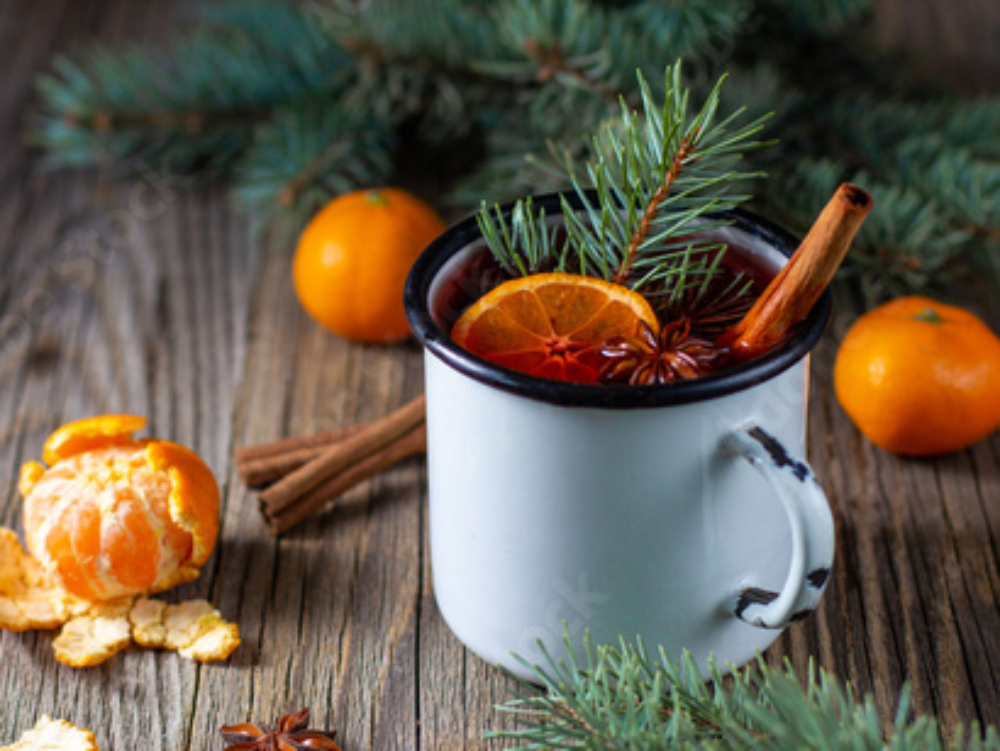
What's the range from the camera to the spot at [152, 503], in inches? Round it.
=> 17
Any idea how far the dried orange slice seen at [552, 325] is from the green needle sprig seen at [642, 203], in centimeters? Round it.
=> 3
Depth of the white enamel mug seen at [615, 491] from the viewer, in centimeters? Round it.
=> 38
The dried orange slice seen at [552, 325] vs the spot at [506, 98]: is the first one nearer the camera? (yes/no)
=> yes
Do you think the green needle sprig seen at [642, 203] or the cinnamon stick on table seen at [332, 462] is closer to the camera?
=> green needle sprig
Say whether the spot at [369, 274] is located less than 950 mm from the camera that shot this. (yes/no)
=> yes
